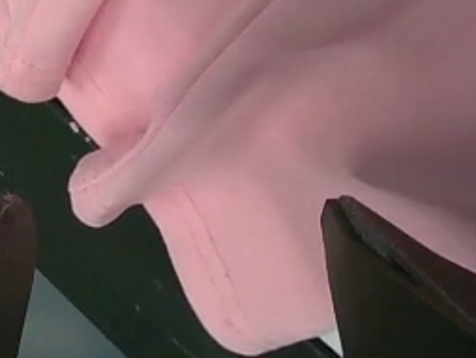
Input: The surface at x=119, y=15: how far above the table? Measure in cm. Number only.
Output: 0.0
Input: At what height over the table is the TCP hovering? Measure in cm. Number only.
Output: 4.1
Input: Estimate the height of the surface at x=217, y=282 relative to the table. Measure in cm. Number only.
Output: 1.5
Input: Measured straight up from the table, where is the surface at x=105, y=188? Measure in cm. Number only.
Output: 2.4
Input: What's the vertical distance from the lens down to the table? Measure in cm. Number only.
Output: 11.7
